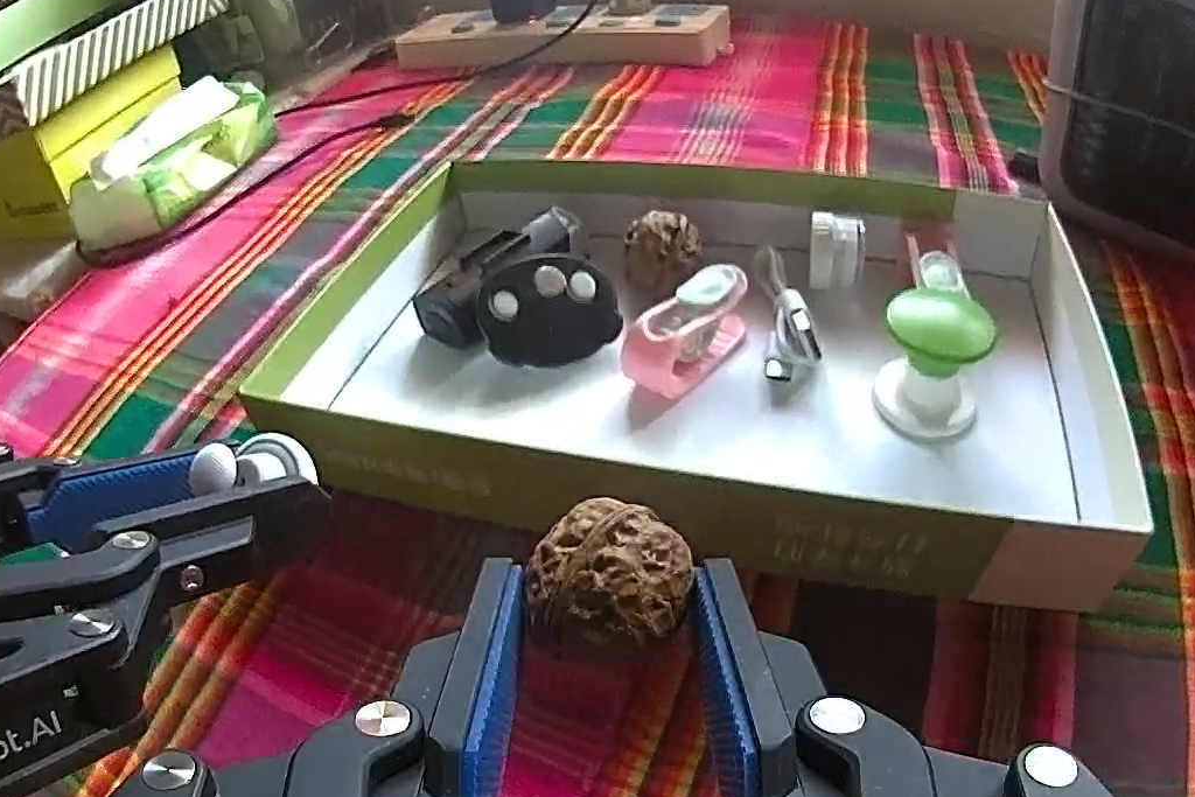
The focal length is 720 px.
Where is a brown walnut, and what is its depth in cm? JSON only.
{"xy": [608, 572], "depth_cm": 10.9}
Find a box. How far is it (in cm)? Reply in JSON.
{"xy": [839, 540], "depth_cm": 15.3}
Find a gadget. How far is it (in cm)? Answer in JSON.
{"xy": [252, 467], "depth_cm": 14.0}
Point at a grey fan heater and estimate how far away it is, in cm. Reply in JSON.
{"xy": [1172, 97], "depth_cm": 19.7}
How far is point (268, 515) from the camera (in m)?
0.132
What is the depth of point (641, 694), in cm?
15.6
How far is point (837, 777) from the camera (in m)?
0.071
